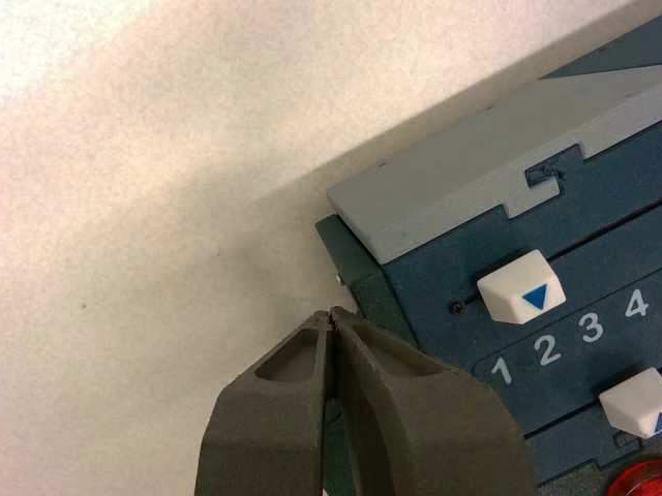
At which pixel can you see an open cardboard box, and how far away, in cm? I can't tell, because I don't see any open cardboard box.
Find the distance between the point at <324, 283> and the camera. Answer in cm. No need to be exact. Use a full sentence. Looking through the camera, the point at <324, 283> is about 21 centimeters away.
hey which is further back, the point at <123, 368> or the box seen at <588, 259>
Use a full sentence. Measured from the camera, the farther of the point at <123, 368> and the box seen at <588, 259> is the point at <123, 368>.
